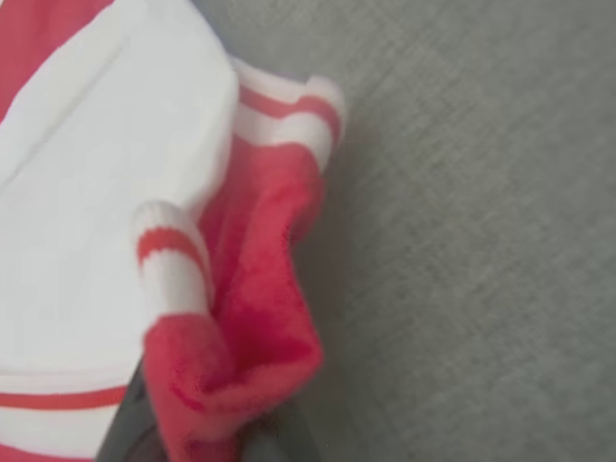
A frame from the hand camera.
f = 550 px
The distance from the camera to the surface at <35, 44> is 7.7 inches.
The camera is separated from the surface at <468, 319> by 3.5 inches.
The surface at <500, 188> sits 3.6 inches from the camera.
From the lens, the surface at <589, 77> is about 3.4 inches away.
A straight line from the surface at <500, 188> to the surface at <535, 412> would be 1.3 inches long.
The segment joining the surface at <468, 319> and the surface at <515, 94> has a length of 1.4 inches.
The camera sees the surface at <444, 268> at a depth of 3.7 inches.
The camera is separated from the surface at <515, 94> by 3.6 inches.
